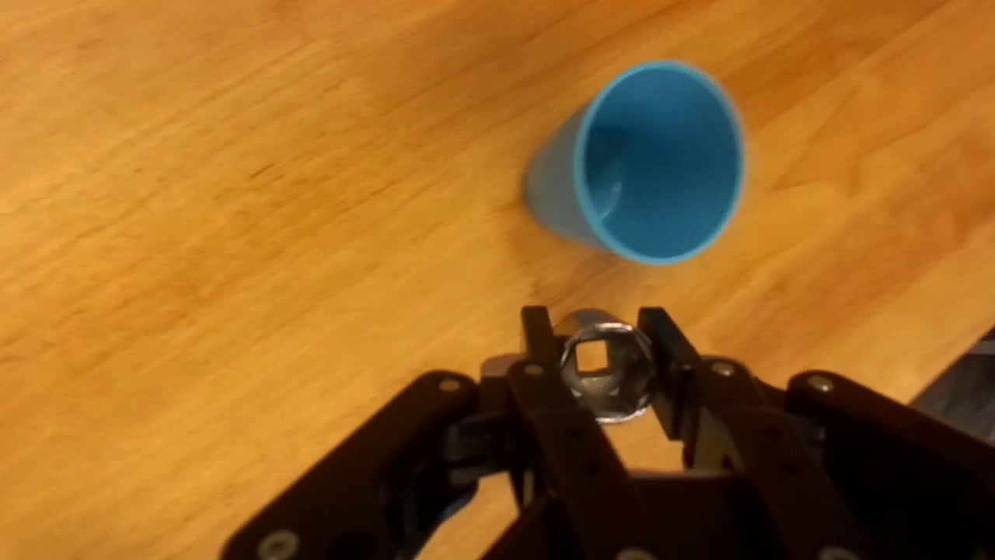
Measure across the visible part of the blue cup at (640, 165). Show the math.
Real size ≈ 7.5 cm
Edges: (583, 108), (714, 239)
Apparent size = √((714 − 583)² + (239 − 108)²) = 185 px
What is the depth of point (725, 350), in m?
0.33
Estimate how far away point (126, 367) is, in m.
0.24
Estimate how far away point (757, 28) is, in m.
0.32
